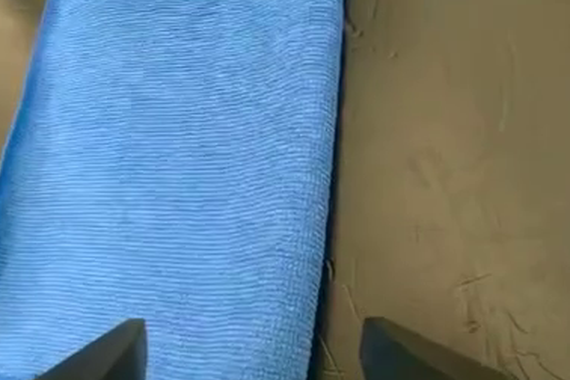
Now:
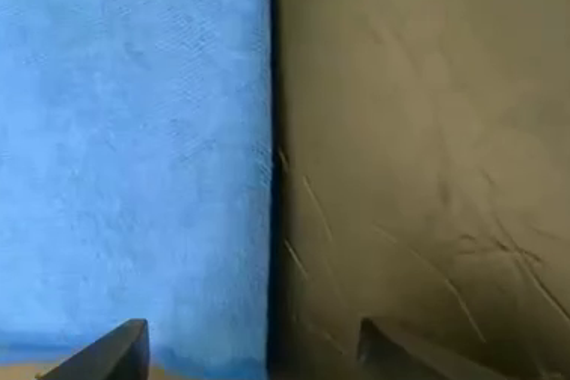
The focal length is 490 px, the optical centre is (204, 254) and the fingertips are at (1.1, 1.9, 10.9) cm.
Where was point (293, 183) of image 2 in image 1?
[335, 292]
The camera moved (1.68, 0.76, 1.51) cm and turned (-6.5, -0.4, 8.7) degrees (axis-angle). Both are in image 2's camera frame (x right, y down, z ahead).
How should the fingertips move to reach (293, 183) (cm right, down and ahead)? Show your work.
Match in image 1: (335, 292)
Lens distortion: small
Without the rotation = (335, 292) rotated by (6.5, 0.4, -8.7) degrees = (339, 216)
Disparity in x = 339 - 293 = 46 px
Pixels from centre = 339 - 204 = 135 px
Depth = (focal length * move right - pixels from centre * move ahead) / disparity = (490 * 1.68 - 135 * 1.51) / 46 = (823.2 - 203.85) / 46 = 619.35 / 46 = 13.5 cm
Right of the camera = (x - centre x) * depth / focal length = (293 - 204) * 13.5 / 490 = 2.5 cm
Down from the camera = (y - centre y) * depth / focal length = (183 - 254) * 13.5 / 490 = -2.0 cm
From the fingertips = (right, down, depth) - fingertips = (2.5, -2.0, 13.5) - (1.1, 1.9, 10.9) = (1.4, -3.9, 2.6) cm
Between the fingers? no
